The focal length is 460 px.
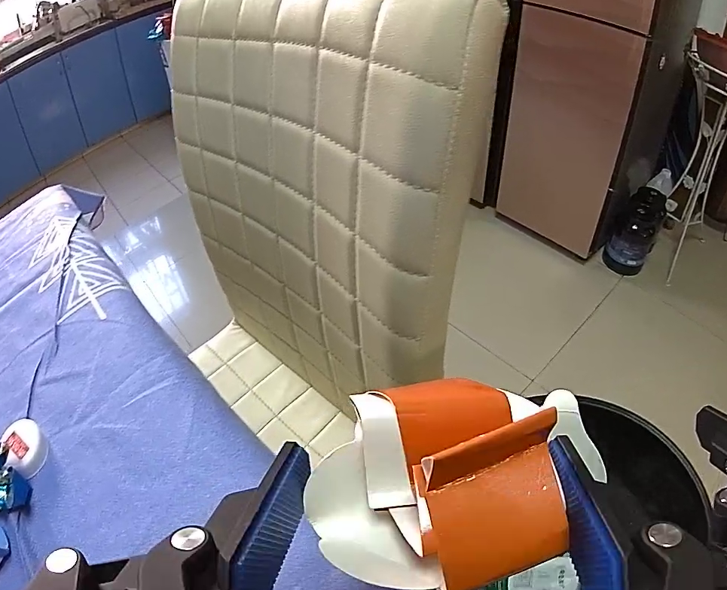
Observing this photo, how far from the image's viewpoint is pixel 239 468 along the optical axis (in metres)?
0.232

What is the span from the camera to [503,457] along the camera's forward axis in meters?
0.094

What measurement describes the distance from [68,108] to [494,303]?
9.026ft

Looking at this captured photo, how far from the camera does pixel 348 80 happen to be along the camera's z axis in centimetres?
28.6

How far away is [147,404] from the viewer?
263 millimetres

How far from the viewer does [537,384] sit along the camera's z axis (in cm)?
112.5

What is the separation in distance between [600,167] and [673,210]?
1.665 feet

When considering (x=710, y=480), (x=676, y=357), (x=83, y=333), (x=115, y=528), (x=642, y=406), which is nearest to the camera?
(x=115, y=528)

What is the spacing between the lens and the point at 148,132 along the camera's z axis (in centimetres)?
263.7

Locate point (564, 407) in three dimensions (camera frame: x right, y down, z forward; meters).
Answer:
(0.051, 0.029, 0.108)

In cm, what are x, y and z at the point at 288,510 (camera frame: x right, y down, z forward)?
(-1.8, 4.9, 9.7)

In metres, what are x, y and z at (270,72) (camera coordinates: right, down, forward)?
(-0.082, -0.186, 0.353)

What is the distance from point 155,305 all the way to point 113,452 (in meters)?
1.370

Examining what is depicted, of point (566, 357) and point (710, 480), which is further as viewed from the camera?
point (566, 357)

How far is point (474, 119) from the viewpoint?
24.8 cm

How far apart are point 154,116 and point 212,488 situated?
3197 mm

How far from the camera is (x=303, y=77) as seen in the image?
32.5 cm

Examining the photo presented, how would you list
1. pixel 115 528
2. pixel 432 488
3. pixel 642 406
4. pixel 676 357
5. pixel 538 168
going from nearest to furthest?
1. pixel 432 488
2. pixel 115 528
3. pixel 642 406
4. pixel 676 357
5. pixel 538 168

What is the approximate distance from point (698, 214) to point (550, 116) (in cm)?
76.2

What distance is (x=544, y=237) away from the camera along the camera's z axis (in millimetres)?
1552

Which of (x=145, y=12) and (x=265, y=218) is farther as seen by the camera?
(x=145, y=12)

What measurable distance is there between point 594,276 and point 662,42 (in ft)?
2.637

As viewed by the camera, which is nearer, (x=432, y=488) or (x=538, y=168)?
(x=432, y=488)
